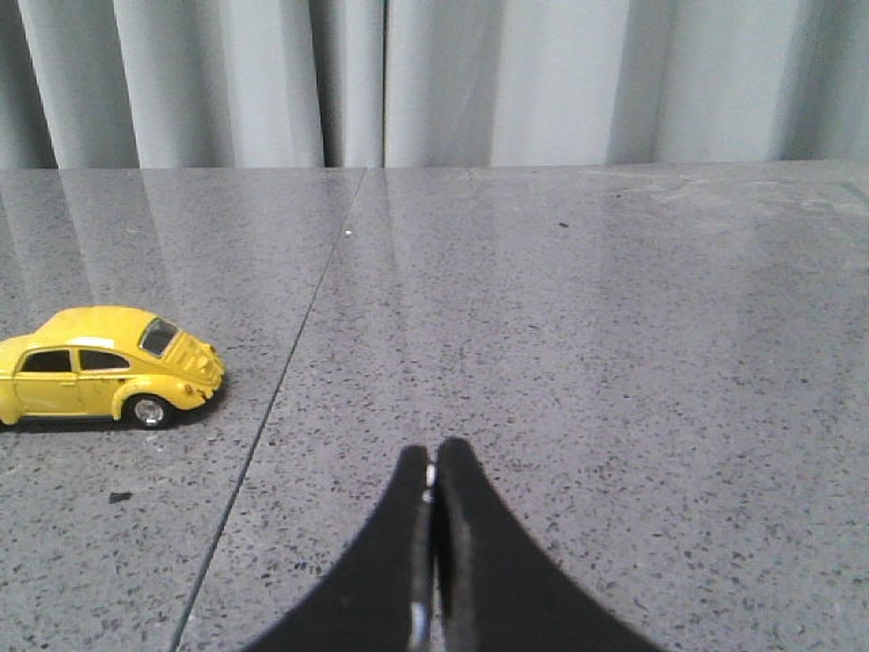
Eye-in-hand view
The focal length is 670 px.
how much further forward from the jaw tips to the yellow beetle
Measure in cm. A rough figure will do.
14 cm

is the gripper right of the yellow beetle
Yes

